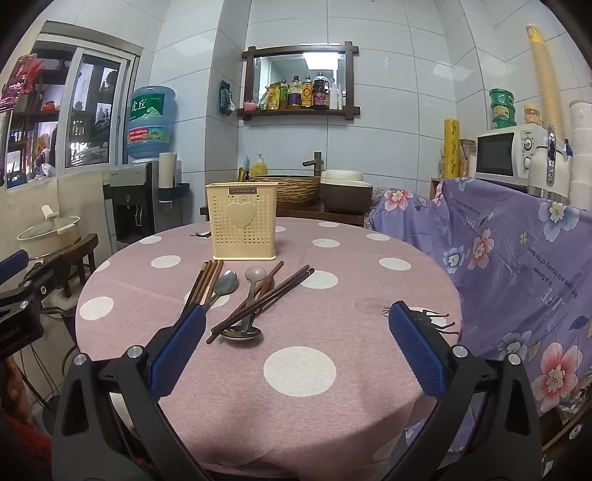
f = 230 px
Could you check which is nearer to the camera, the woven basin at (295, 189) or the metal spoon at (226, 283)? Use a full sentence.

Comparing the woven basin at (295, 189) and the metal spoon at (226, 283), the smaller distance from the camera belongs to the metal spoon.

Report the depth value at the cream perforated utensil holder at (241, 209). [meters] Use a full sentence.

Relative to the camera, the cream perforated utensil holder at (241, 209) sits at a depth of 0.424 m.

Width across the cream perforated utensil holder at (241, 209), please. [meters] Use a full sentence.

The cream perforated utensil holder at (241, 209) is roughly 0.131 m across.

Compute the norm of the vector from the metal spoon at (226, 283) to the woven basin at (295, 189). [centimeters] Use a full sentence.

The straight-line distance between the metal spoon at (226, 283) and the woven basin at (295, 189) is 75.0 cm.

